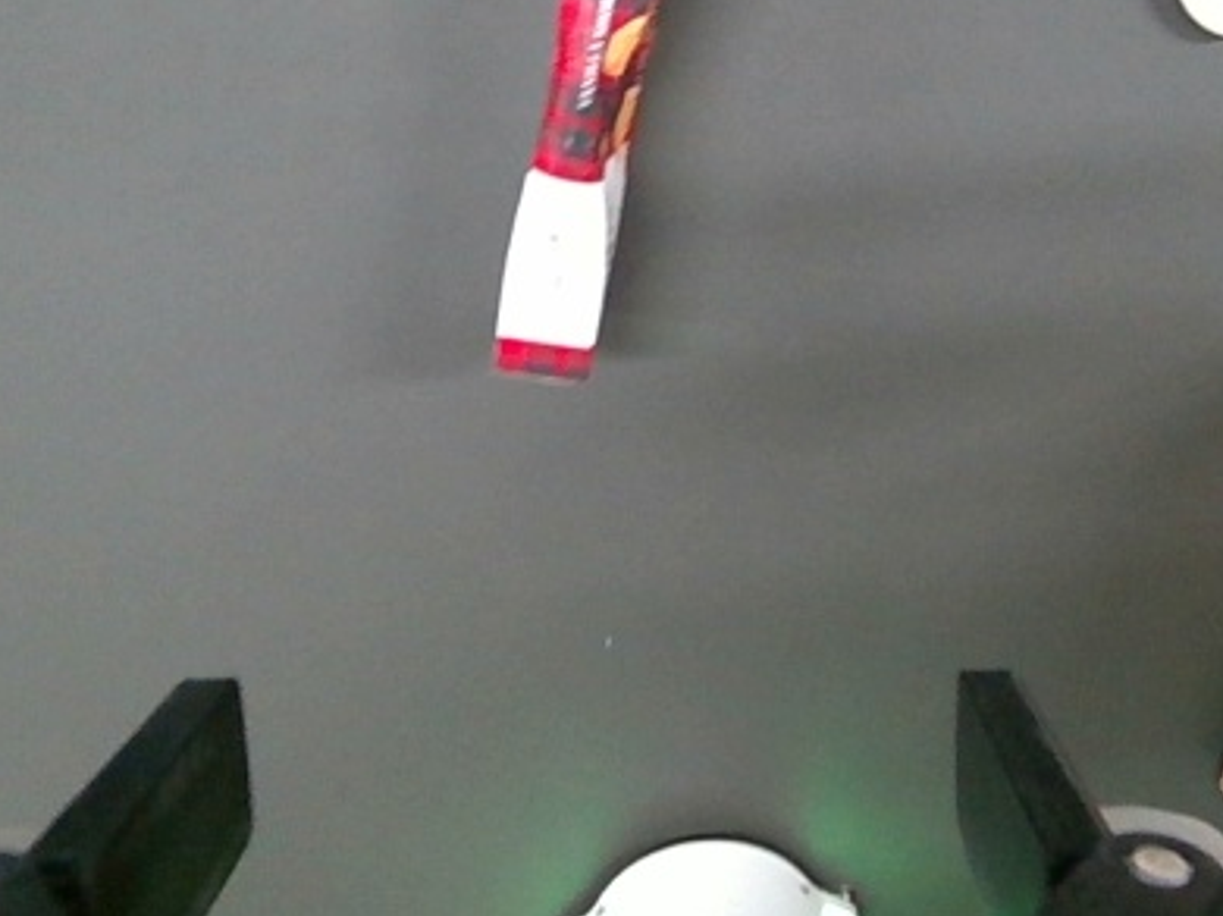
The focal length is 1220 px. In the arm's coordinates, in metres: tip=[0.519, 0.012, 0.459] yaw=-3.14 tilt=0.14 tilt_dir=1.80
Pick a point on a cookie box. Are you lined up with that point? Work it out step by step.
Cookie box: pixel (587, 123)
Going straight down, the gripper lands at: (621, 159)
Gap right in the picture ≈ -0.013 m
Gap up in the picture ≈ 0.019 m
Picture right, in the arm's axes = (cos(yaw), sin(yaw)) = (cos(-3.14), sin(-3.14)) = (-1.000, -0.002)
Picture up, in the arm's axes = (-sin(yaw), cos(yaw)) = (0.002, -1.000)
Move = gap right × picture right + gap up × picture up = -0.013 × (-1.000, -0.002) + 0.019 × (0.002, -1.000) = (0.013, -0.019) m
Goal = tip + move = (0.519, 0.012) + (0.013, -0.019) = (0.532, -0.007) m
Length of the move = √(0.013² + (-0.019)²) = 0.023 m
Lined up (within 0.02 m)? 0.023 ≥ 0.02, so no
